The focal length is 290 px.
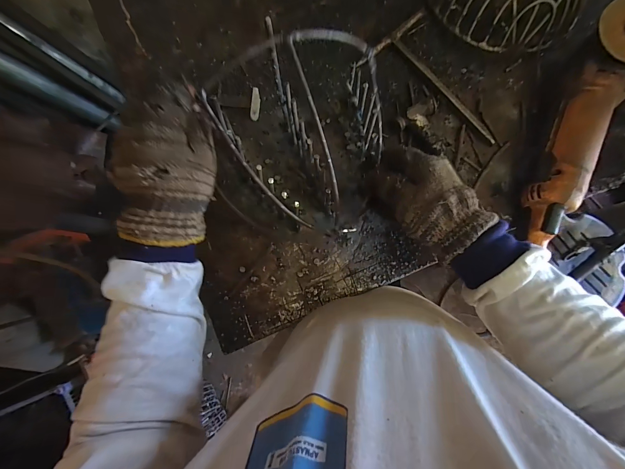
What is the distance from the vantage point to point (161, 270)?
0.873 ft

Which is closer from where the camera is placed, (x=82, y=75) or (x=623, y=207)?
(x=82, y=75)

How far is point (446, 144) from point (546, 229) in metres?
0.169

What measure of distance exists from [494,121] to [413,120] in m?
0.131

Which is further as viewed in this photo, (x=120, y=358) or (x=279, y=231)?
(x=279, y=231)

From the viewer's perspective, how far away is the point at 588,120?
1.139ft

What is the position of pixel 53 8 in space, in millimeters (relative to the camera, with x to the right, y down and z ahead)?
(-705, -614, 787)

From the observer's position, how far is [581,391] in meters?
0.242

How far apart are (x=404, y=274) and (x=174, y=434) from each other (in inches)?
12.11

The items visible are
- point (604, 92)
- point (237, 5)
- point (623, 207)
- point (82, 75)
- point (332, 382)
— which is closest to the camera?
point (332, 382)

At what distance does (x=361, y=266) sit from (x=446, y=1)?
1.297 feet

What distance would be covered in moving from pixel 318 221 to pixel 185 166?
0.193m

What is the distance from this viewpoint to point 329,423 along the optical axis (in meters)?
0.189

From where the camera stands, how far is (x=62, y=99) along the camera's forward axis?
0.950m

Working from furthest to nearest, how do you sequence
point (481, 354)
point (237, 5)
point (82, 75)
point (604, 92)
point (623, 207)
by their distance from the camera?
point (623, 207)
point (82, 75)
point (237, 5)
point (604, 92)
point (481, 354)

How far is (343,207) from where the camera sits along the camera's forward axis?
0.411 metres

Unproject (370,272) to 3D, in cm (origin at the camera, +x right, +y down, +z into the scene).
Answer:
(7.9, 5.1, 39.2)

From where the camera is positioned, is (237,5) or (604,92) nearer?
(604,92)

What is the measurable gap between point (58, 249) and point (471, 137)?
1261 millimetres

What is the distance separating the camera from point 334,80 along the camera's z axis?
43.1cm

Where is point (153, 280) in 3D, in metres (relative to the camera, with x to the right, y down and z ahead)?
(-0.148, 0.042, 0.268)

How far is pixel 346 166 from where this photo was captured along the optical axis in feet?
1.347

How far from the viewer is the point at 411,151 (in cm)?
30.7
